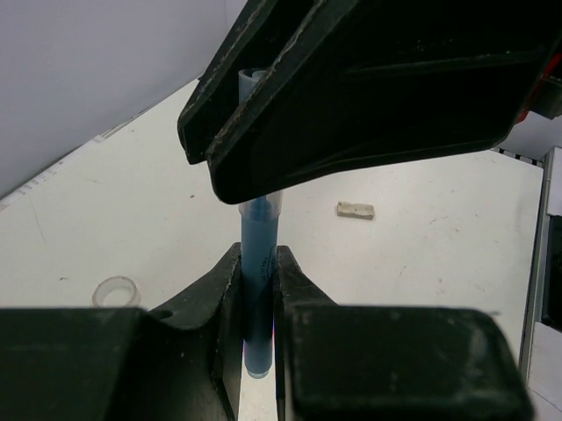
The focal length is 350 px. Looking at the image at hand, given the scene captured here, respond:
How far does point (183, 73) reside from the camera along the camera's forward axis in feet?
2.524

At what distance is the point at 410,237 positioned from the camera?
0.505 m

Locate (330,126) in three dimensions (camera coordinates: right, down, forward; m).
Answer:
(0.013, -0.020, 0.080)

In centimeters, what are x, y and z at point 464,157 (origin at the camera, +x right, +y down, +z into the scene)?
(34.7, -10.3, 62.3)

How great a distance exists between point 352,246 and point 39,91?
0.524 m

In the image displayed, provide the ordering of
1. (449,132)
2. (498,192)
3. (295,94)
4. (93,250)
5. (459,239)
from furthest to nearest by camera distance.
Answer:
(498,192), (459,239), (93,250), (449,132), (295,94)

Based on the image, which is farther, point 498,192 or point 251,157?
point 498,192

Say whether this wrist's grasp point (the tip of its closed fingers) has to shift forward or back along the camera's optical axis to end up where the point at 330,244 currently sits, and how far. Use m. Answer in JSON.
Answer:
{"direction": "forward", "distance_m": 0.342}

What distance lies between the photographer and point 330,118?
0.259 ft

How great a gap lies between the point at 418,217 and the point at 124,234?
0.437 meters

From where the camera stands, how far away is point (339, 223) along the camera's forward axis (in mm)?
515

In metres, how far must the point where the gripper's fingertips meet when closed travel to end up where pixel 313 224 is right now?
0.368

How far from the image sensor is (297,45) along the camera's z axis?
73mm

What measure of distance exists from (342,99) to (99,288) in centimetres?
42.7

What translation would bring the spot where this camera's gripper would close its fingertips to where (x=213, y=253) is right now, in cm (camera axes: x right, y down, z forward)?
(-7.8, 3.7, 32.5)

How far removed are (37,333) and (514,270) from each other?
57.3 centimetres

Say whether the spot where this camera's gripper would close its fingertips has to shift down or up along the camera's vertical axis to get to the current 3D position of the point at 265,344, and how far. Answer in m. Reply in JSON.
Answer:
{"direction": "down", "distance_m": 0.030}

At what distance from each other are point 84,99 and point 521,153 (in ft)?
2.695

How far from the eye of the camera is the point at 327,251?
0.483 metres

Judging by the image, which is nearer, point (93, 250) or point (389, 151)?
point (389, 151)

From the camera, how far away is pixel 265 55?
3.40 inches

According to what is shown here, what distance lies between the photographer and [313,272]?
0.462 meters

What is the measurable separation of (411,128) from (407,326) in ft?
0.232

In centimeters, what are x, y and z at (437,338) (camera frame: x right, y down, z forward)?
(1.5, 1.2, 3.2)

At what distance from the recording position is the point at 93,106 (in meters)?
0.610

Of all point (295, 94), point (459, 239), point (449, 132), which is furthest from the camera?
point (459, 239)

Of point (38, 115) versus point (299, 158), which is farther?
point (38, 115)
